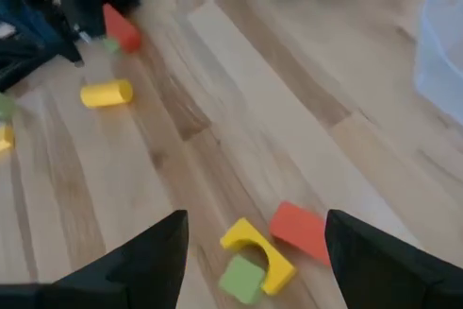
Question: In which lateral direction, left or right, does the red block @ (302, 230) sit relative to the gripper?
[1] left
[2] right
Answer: [2]

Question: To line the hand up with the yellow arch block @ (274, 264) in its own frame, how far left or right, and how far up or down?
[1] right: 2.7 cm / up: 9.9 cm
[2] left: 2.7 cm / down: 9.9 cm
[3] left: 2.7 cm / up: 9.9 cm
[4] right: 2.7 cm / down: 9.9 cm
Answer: [4]

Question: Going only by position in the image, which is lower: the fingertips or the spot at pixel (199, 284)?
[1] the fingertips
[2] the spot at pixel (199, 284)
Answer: [2]

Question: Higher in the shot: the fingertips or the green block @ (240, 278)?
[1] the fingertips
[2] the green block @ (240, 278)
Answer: [1]

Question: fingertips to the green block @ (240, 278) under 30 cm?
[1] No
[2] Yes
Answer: [2]

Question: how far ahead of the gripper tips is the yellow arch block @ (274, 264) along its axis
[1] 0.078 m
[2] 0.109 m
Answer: [2]

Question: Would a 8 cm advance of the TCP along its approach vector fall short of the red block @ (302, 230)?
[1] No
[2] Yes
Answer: [2]

